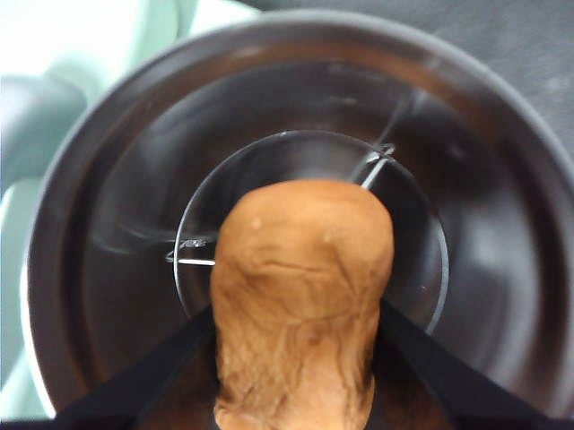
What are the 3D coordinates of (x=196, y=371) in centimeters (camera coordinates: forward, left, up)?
(9.1, 2.2, -3.6)

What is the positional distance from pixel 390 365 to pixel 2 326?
0.517 ft

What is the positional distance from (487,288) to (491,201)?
0.027 meters

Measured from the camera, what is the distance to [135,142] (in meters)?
0.118

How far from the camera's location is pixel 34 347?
0.374 ft

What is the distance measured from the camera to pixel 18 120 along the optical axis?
15.0cm

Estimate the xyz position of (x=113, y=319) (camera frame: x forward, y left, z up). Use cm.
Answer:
(13.6, 6.0, -3.5)

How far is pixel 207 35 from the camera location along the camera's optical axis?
0.104 metres

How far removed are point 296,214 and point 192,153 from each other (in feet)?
0.178

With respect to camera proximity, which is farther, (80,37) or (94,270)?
(80,37)

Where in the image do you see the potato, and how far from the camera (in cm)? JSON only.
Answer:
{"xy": [300, 296], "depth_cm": 9.0}

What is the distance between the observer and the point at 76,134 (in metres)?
0.109

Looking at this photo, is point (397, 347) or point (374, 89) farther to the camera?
point (374, 89)

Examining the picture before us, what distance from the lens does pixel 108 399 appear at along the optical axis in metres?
0.072

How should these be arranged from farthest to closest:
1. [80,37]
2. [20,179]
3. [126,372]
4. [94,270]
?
[80,37] → [20,179] → [94,270] → [126,372]

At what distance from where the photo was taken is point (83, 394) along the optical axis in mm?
122

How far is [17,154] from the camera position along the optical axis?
0.148 m

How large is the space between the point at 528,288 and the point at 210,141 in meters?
0.102
